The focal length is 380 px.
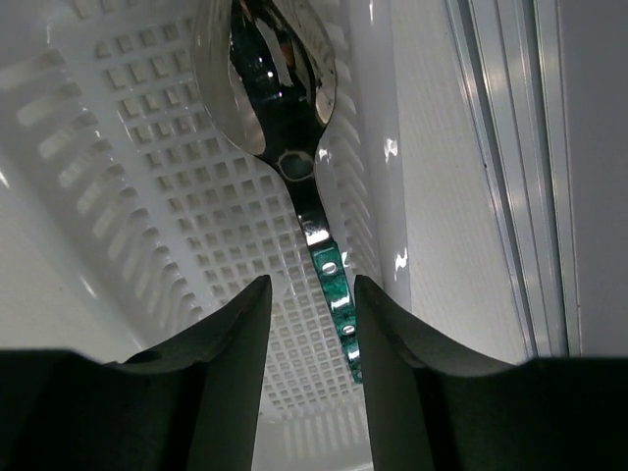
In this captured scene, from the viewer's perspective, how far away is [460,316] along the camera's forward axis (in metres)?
0.222

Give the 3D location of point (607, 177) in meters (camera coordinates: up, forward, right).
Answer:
(0.028, 0.164, 0.126)

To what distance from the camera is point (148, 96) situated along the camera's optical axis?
12.4 cm

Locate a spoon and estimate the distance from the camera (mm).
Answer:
[285, 128], 125 mm

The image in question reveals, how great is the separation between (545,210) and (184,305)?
0.182m

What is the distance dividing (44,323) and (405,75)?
0.646ft

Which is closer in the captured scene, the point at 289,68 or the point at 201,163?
the point at 289,68

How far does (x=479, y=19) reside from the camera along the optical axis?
13.0 centimetres

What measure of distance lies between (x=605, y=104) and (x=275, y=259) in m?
0.145

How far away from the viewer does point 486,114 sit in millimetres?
151

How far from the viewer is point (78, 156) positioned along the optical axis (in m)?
0.138

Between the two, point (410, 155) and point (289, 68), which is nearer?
point (289, 68)

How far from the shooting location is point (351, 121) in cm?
13.6

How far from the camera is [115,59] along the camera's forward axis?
0.116 m

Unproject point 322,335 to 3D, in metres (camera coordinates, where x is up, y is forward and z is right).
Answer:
(-0.051, 0.208, 0.004)

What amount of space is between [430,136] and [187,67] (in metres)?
0.093

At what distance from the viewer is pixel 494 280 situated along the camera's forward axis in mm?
207

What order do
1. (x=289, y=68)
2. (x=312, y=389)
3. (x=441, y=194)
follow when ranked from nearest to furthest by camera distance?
(x=289, y=68) → (x=441, y=194) → (x=312, y=389)
